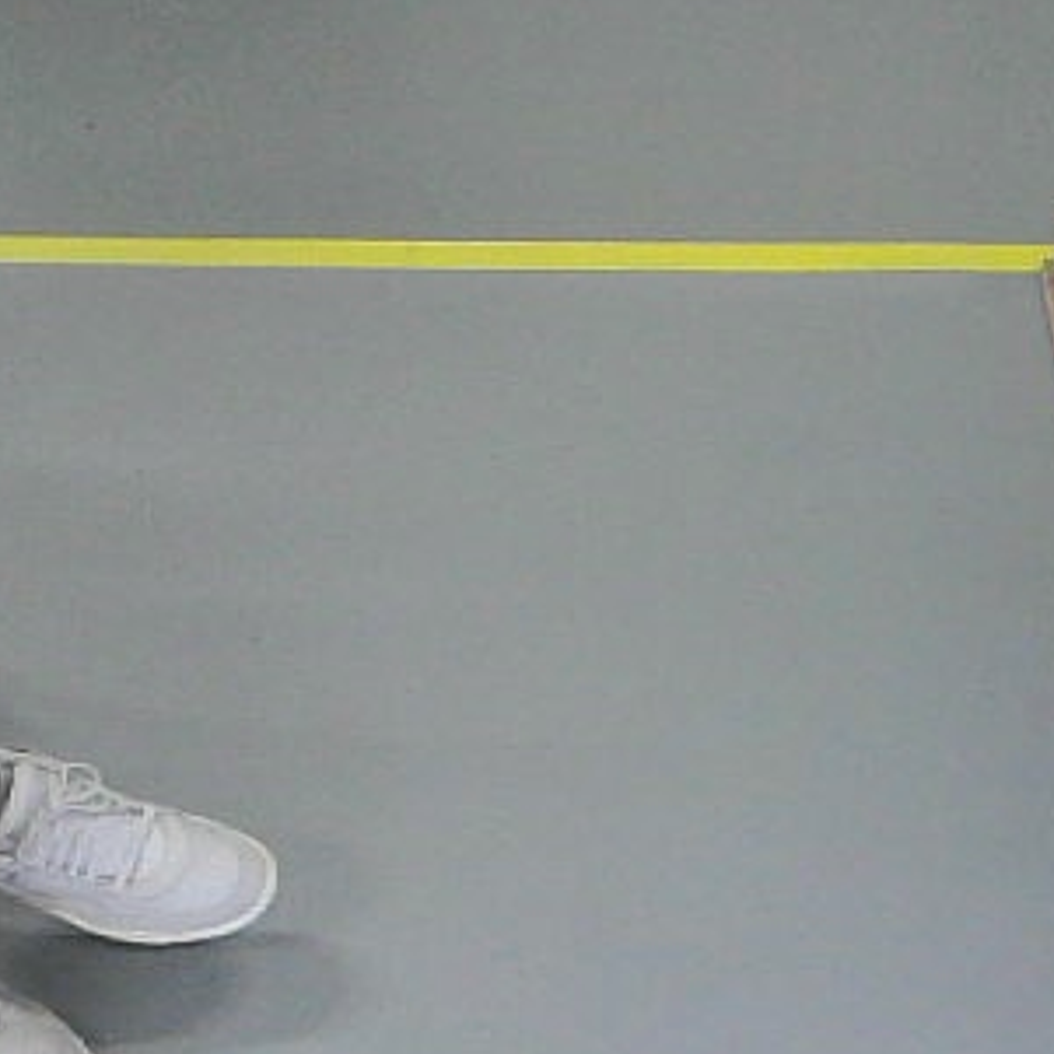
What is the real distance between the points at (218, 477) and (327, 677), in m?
0.345
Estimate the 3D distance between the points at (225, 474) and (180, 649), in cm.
26.1
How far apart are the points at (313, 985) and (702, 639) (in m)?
0.508
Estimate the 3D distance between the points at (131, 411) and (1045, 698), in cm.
108.8
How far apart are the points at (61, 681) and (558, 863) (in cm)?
55.9
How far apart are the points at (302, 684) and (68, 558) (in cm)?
35.9
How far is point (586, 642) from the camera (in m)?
1.717
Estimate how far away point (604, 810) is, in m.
1.579
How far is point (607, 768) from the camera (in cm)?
161.1
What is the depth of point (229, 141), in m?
2.278
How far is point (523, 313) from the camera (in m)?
2.044
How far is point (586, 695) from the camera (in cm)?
166.1
